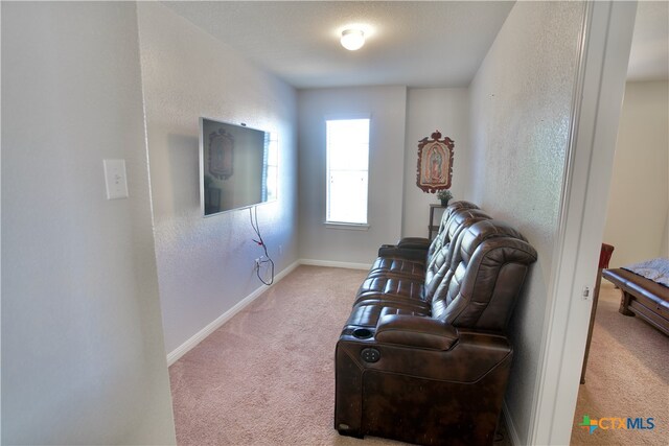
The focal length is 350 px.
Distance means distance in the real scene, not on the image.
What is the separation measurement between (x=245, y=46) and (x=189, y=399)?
8.60 feet

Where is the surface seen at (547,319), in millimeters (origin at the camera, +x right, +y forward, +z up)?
(853, 1388, -386)

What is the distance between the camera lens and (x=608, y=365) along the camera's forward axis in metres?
2.40

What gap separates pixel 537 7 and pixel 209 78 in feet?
7.16

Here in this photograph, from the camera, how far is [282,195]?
4129mm

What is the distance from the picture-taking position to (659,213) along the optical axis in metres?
3.88

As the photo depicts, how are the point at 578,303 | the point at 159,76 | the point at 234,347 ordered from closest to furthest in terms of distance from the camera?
the point at 578,303
the point at 159,76
the point at 234,347

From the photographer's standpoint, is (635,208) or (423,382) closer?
(423,382)

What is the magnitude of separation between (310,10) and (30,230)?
2.04m

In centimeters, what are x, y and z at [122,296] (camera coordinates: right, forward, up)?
(-65, 106, -22)

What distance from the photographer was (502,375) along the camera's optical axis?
1.52m

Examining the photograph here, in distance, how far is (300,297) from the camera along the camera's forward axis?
359cm

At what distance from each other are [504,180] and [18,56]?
7.59ft

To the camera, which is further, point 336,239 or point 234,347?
point 336,239

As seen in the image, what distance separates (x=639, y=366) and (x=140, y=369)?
3.07 meters

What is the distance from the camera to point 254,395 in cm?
207

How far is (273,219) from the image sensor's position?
12.7 feet

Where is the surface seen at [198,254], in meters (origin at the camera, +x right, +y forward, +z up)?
(-1.04, 2.64, -0.24)

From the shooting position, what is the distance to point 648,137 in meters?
3.75

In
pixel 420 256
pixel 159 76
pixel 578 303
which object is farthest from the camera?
pixel 420 256

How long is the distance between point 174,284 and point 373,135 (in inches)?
114

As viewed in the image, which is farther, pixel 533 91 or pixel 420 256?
pixel 420 256

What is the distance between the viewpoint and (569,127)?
126 cm
